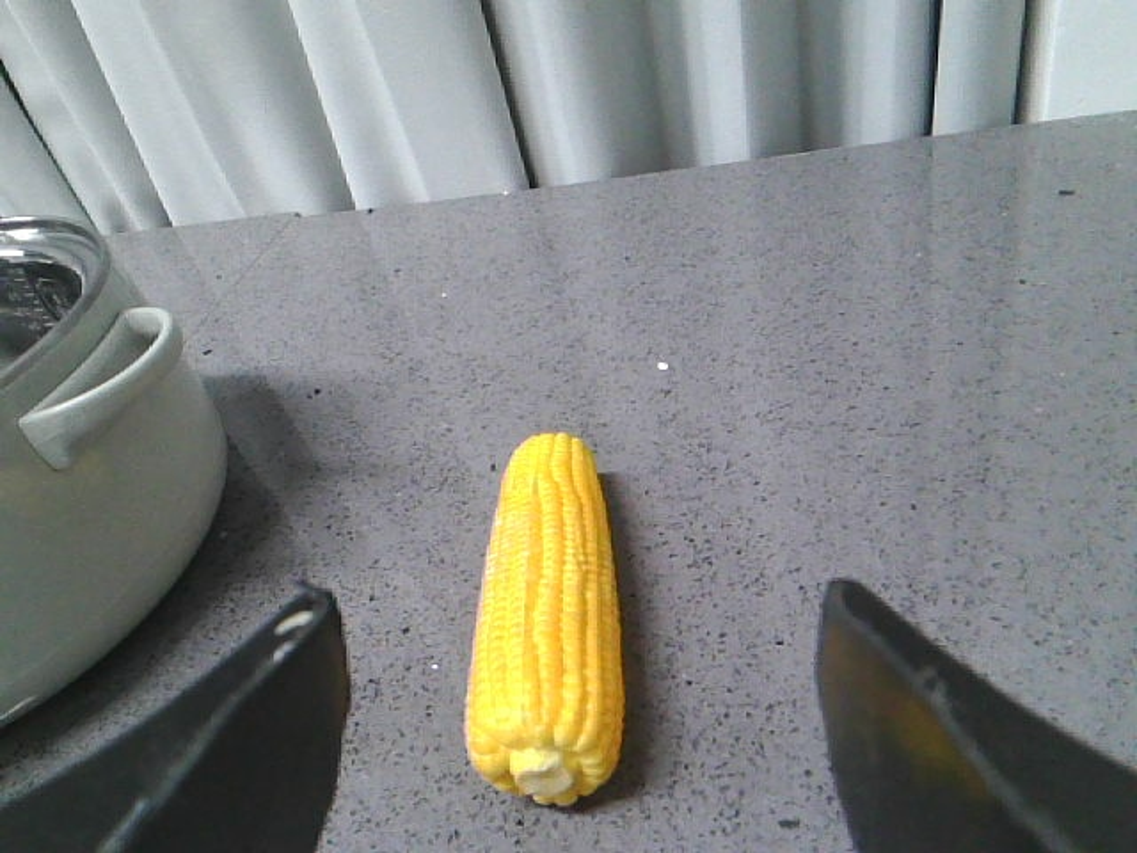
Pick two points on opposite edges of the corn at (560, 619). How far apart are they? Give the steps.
True size ≈ 4.8 cm
Opposite edges: (478, 619), (619, 619)
Apparent size = 619 − 478 = 141 px
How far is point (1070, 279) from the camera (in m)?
0.453
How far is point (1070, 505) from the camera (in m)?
0.340
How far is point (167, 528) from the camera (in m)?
0.374
